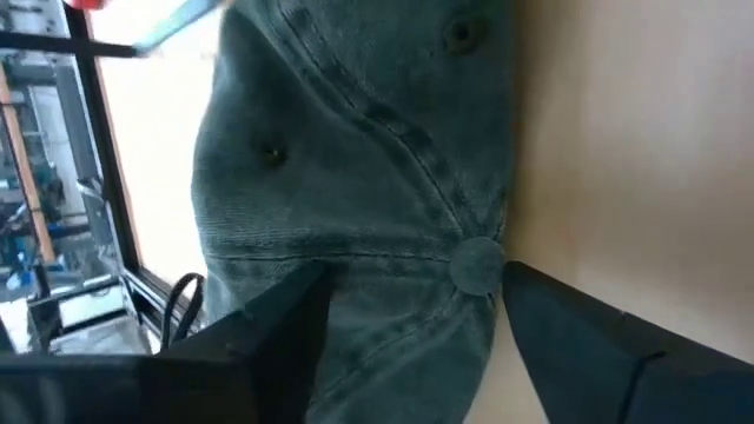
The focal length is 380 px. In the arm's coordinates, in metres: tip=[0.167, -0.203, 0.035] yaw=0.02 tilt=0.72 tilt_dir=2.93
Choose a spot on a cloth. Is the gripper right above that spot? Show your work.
Cloth: pixel (355, 159)
Going straight down, the gripper lands at: (415, 280)
Gap right in the image ≈ -0.016 m
Gap up in the image ≈ 0.034 m
Image right, in the arm's axes = (cos(yaw), sin(yaw)) = (cos(0.02), sin(0.02)) = (1.000, 0.020)
Image up, in the arm's axes = (-sin(yaw), cos(yaw)) = (-0.020, 1.000)
Move = gap right * image right + gap up * image up = -0.016 * (1.000, 0.020) + 0.034 * (-0.020, 1.000) = (-0.017, 0.034) m
Target = tip + move = (0.167, -0.203) + (-0.017, 0.034) = (0.150, -0.169) m
Length of the move = sqrt((-0.017)^2 + 0.034^2) = 0.038 m
Lined up (within 0.02 m)? 0.038 >= 0.02, so no
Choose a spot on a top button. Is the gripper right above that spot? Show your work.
Top button: pixel (477, 254)
Going straight down, the gripper lands at: (415, 280)
Gap right in the image ≈ 0.012 m
Gap up in the image ≈ 0.007 m
Image right, in the arm's axes = (cos(yaw), sin(yaw)) = (cos(0.02), sin(0.02)) = (1.000, 0.020)
Image up, in the arm's axes = (-sin(yaw), cos(yaw)) = (-0.020, 1.000)
Move = gap right * image right + gap up * image up = 0.012 * (1.000, 0.020) + 0.007 * (-0.020, 1.000) = (0.012, 0.007) m
Target = tip + move = (0.167, -0.203) + (0.012, 0.007) = (0.179, -0.196) m
Length of the move = sqrt(0.012^2 + 0.007^2) = 0.014 m
Lined up (within 0.02 m)? 0.014 < 0.02, so yes
